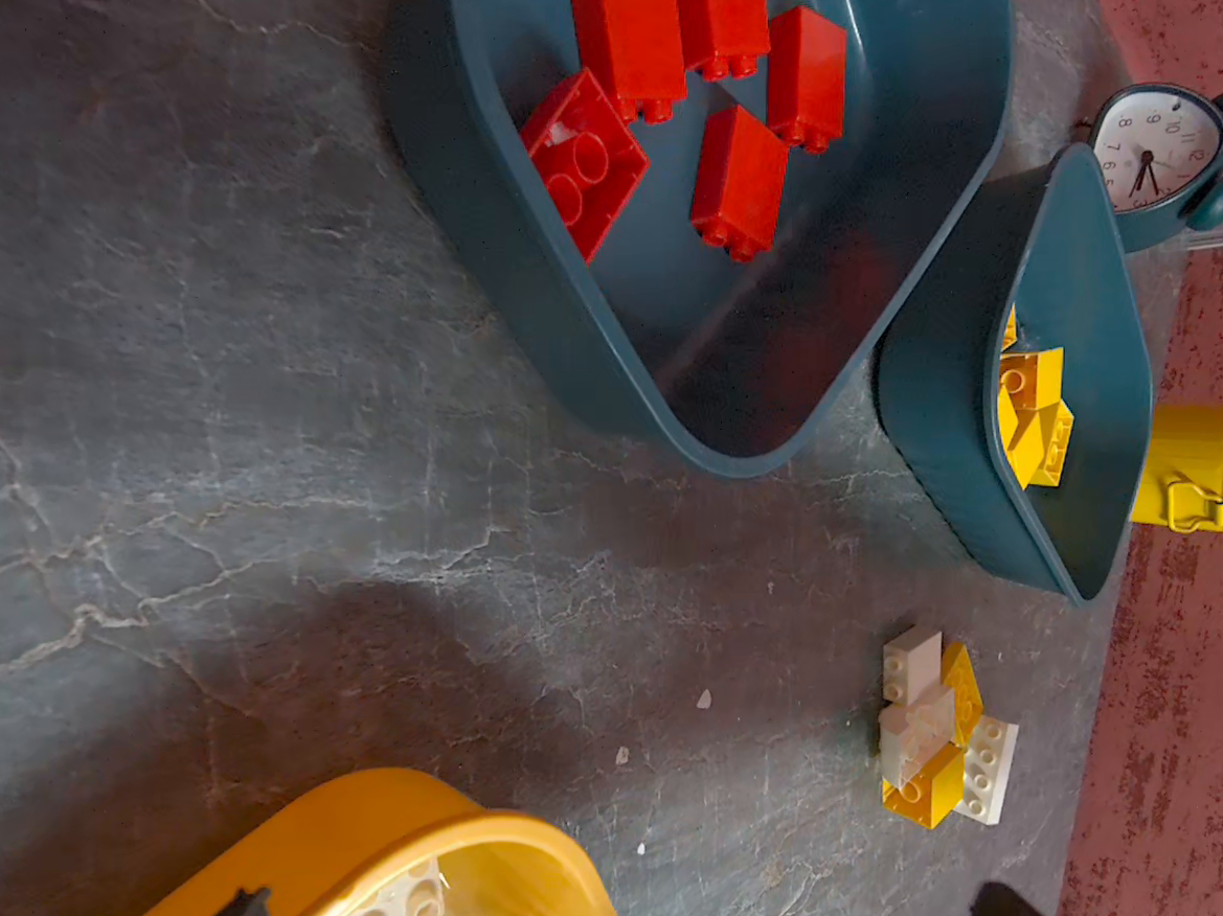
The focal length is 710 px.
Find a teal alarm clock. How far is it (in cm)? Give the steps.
Position in the image: (1169, 140)
Edge pixels: (1171, 86), (1212, 227)
Size in the image = √((1212 - 1171)² + (227 - 86)²) = 147 px
Physical size ≈ 9.5 cm
Distance = focal length × physical size / size in the image = 710 × 9.5 / 147 = 45.9 cm
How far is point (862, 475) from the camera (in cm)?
37.1
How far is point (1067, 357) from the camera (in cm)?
46.7
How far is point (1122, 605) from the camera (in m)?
0.76
